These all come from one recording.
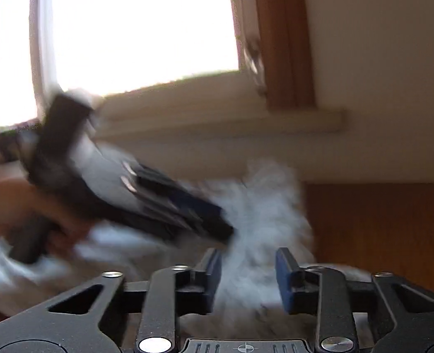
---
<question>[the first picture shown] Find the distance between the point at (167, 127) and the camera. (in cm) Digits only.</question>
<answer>50.0</answer>
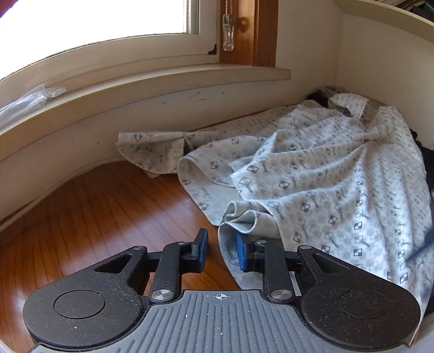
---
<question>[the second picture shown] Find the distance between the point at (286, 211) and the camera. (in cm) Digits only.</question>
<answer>16.7</answer>
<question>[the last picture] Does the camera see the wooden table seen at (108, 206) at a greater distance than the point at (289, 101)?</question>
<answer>No.</answer>
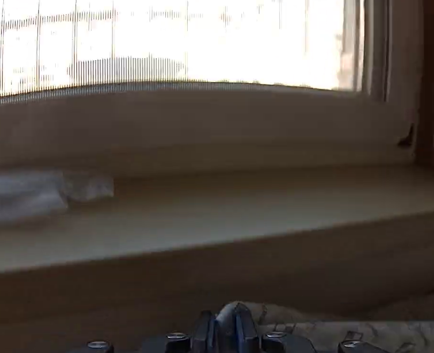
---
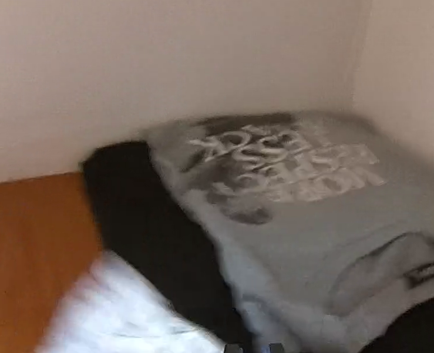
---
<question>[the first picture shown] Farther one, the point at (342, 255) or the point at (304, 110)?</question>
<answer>point at (304, 110)</answer>
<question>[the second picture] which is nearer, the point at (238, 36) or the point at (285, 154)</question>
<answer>point at (285, 154)</answer>
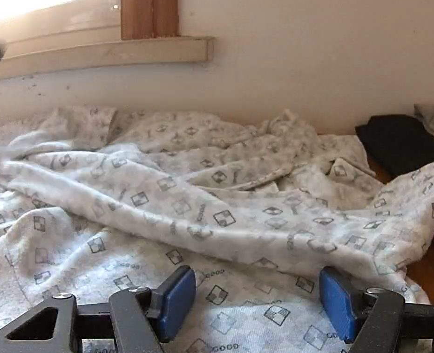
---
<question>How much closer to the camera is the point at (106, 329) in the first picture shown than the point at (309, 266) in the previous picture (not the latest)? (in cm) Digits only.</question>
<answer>24.1</answer>
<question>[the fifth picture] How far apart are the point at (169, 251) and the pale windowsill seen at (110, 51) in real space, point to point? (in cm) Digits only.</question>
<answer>29.6</answer>
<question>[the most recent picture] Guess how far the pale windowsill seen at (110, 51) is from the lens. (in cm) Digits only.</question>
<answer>36.9</answer>
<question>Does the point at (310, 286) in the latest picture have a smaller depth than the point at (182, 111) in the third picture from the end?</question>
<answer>Yes.</answer>
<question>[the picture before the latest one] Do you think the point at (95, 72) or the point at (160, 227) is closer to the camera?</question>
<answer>point at (160, 227)</answer>
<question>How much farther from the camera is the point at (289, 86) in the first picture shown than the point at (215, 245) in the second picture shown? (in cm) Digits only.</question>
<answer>26.0</answer>
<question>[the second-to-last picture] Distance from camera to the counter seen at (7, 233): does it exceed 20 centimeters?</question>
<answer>Yes.</answer>
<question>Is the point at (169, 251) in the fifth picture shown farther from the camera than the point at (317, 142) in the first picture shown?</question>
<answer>No.</answer>
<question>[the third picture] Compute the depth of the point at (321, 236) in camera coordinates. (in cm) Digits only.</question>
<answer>20.4</answer>
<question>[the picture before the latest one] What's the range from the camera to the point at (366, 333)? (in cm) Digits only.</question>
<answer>27.2</answer>
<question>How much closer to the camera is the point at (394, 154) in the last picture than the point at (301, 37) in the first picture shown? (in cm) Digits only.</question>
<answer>10.3</answer>
